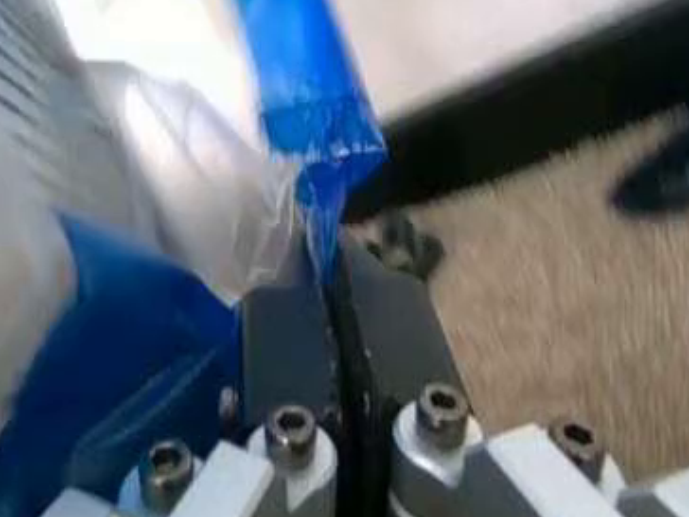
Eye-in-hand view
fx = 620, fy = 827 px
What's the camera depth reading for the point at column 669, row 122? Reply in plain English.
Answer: The distance between the lens and the point at column 669, row 122 is 13.0 inches.
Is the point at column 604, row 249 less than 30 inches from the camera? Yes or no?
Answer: yes
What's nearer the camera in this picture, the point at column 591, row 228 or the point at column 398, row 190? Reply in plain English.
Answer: Between the point at column 398, row 190 and the point at column 591, row 228, the nearer to the camera turns out to be the point at column 591, row 228.
